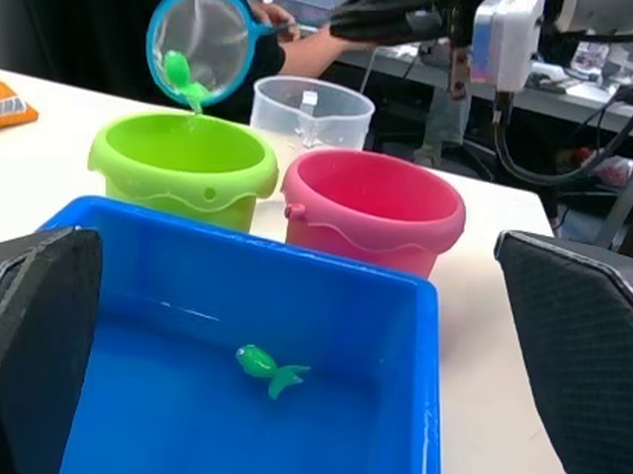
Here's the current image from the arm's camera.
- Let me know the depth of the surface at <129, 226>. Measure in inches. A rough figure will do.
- That's 12 in.
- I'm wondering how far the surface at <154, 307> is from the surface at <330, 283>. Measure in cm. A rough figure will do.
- Estimated: 10 cm.
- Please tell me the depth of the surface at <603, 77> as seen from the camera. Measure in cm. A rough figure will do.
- It's roughly 126 cm from the lens.
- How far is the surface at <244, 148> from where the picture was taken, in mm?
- The surface at <244, 148> sits about 413 mm away.
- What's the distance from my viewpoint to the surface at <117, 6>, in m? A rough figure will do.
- The depth is 0.93 m.
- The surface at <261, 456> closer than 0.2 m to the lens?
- No.
